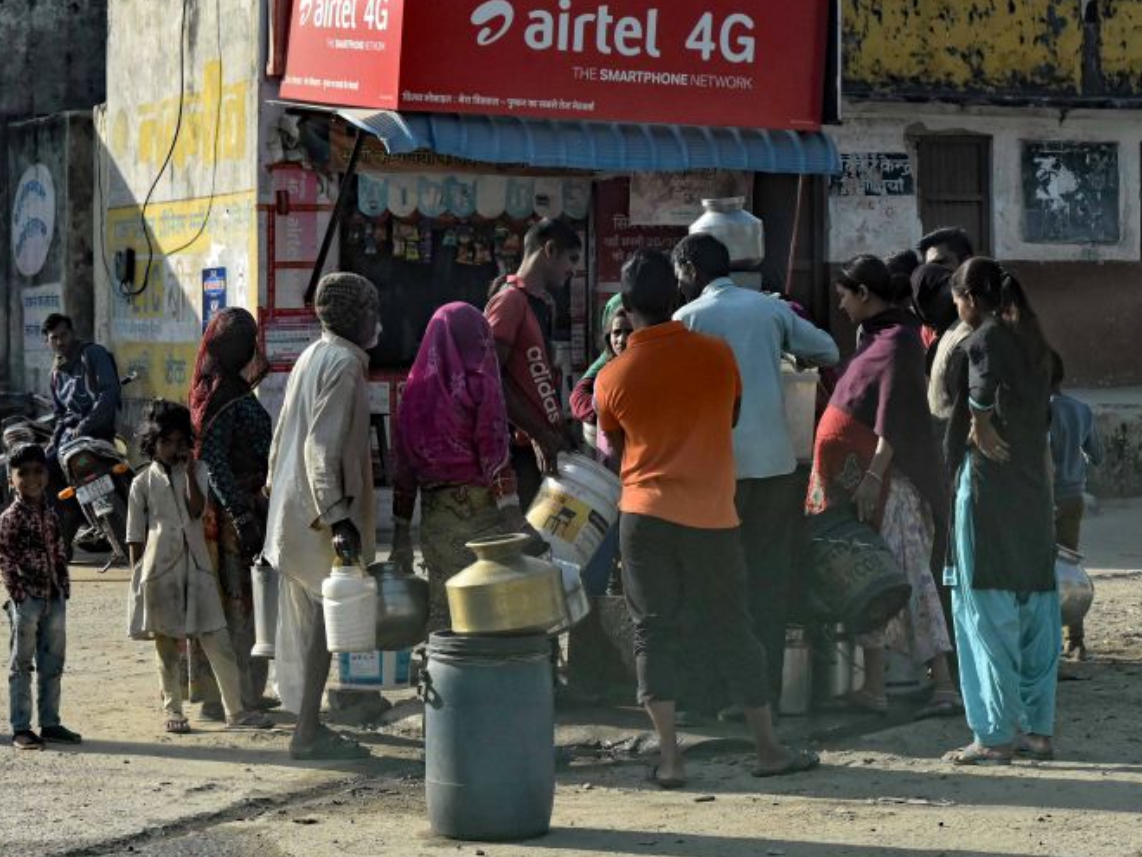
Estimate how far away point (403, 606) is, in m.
7.715
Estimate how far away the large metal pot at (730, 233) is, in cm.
932.0
